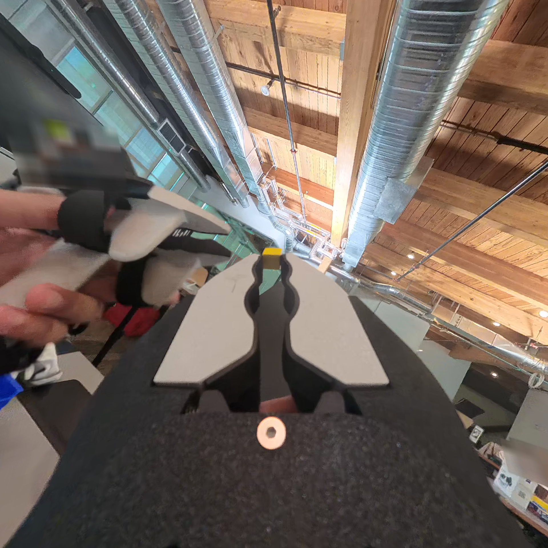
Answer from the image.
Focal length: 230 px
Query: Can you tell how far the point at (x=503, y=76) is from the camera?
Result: 1538 millimeters.
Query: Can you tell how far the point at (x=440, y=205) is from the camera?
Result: 2719 millimeters.
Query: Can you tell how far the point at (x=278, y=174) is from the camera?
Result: 4663 millimeters.
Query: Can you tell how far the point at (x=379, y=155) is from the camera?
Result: 1957 millimeters.
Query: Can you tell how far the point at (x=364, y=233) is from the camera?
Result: 3294 millimeters.
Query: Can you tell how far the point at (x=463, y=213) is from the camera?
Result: 2632 millimeters.
